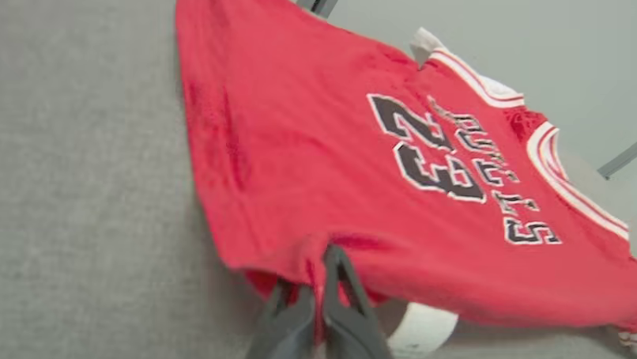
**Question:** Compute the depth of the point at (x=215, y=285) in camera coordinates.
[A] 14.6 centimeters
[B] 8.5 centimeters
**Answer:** [A]

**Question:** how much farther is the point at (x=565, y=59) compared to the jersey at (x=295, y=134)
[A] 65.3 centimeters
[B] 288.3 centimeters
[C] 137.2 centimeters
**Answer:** [A]

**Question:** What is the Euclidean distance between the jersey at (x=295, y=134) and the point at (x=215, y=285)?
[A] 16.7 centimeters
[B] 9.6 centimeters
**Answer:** [B]

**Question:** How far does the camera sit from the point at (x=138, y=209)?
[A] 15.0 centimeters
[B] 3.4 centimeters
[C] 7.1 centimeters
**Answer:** [A]

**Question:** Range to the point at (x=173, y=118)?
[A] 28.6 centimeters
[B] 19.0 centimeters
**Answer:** [B]

